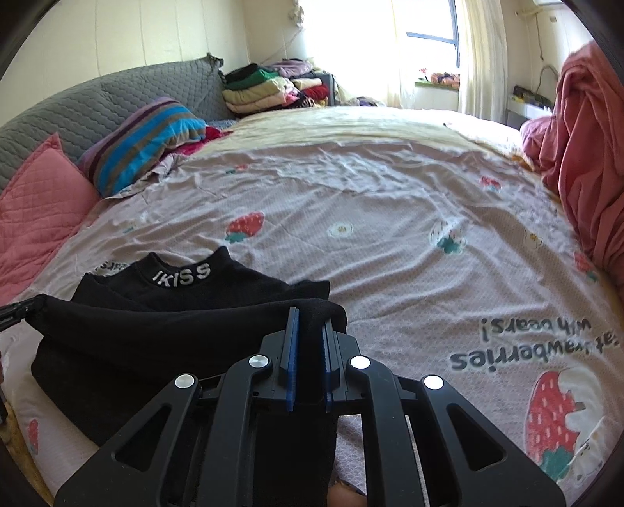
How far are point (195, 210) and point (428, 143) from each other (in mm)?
560

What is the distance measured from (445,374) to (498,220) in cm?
26.1

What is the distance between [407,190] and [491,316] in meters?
0.259

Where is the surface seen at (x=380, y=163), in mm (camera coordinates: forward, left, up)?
(468, -150, 198)

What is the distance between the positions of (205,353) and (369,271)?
0.183 metres

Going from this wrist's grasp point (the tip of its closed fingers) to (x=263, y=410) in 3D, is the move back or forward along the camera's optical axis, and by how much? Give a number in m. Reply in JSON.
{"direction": "back", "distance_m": 0.068}

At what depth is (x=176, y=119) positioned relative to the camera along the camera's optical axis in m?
0.752

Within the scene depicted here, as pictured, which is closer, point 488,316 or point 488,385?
point 488,385

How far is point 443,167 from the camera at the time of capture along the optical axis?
40.1 centimetres

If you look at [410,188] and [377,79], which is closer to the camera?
[410,188]

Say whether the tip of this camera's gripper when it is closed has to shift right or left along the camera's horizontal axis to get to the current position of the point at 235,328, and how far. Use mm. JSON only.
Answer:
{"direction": "left", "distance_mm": 49}

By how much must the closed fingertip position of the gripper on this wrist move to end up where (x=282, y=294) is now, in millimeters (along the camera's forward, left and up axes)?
(98, 28, 0)

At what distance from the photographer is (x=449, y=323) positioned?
0.186 m

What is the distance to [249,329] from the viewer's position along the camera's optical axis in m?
0.142

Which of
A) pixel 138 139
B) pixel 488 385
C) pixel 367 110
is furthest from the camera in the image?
pixel 367 110

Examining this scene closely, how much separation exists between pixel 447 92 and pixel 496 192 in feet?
7.995

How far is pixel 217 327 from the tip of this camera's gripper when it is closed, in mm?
67

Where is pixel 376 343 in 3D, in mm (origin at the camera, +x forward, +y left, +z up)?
(191, -58, -75)

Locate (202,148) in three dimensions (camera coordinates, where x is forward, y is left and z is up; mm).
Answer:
(878, 460, 460)

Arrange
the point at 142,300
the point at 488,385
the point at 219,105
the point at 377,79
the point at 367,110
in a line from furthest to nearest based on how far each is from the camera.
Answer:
the point at 377,79
the point at 219,105
the point at 367,110
the point at 142,300
the point at 488,385

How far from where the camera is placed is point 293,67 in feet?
5.429

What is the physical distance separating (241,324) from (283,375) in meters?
0.083

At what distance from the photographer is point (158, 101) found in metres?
0.759

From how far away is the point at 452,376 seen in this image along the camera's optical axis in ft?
0.494

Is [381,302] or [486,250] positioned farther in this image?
[486,250]

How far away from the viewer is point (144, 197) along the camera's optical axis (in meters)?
0.524

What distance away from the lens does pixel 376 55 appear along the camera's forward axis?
1.802 metres
